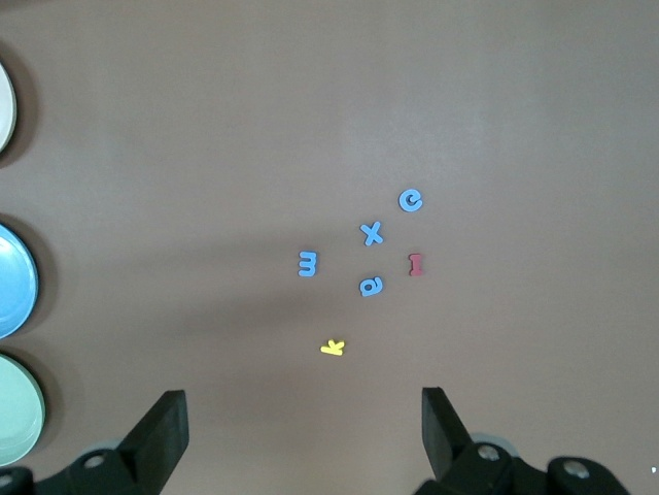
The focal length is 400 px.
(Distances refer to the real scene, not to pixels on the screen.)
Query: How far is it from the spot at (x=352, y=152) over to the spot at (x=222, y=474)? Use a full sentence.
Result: The spot at (x=222, y=474) lies at a distance from the spot at (x=352, y=152) of about 55.8 cm.
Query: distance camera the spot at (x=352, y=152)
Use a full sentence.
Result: The spot at (x=352, y=152) sits 56.8 cm from the camera.
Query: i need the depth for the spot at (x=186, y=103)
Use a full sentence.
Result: From the viewpoint of this photo, the spot at (x=186, y=103) is 56.9 cm away.
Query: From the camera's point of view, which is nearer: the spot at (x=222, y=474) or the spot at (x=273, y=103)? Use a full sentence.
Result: For the spot at (x=222, y=474) versus the spot at (x=273, y=103), closer to the camera is the spot at (x=273, y=103).
